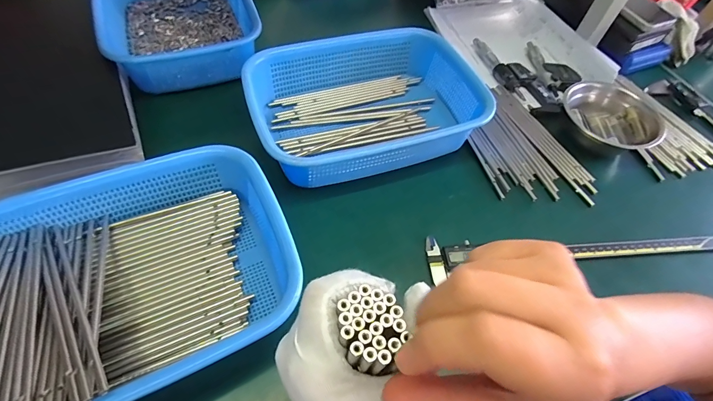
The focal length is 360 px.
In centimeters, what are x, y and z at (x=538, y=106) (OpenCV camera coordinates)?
(26.8, -13.9, 53.7)

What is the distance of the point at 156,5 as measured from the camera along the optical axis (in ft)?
1.970

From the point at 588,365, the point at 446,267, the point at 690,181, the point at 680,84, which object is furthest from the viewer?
the point at 680,84

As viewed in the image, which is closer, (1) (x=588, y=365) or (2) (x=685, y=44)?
(1) (x=588, y=365)

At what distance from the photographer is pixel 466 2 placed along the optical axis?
0.674 metres

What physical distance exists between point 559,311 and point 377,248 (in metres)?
0.287

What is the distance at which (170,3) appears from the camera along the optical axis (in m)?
0.607

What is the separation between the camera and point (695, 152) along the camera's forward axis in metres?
0.506

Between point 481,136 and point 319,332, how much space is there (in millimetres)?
410

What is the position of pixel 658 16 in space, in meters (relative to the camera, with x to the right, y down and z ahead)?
(0.486, -0.295, 0.586)

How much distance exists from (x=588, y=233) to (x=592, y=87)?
0.209 metres

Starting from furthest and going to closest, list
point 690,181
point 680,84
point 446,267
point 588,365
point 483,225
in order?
point 680,84 → point 690,181 → point 483,225 → point 446,267 → point 588,365

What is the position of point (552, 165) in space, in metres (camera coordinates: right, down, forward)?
(0.261, -0.047, 0.484)

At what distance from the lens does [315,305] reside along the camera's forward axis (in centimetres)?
17.1

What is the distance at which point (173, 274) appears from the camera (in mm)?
359

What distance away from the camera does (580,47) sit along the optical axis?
57.8 centimetres

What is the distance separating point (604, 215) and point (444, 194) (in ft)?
0.651

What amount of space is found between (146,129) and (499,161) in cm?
48.1

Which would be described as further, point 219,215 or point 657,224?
point 657,224

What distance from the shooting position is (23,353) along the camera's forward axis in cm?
25.9

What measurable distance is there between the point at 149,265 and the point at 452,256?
308 mm

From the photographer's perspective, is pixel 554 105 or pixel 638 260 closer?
pixel 638 260

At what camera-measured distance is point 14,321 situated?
278 millimetres
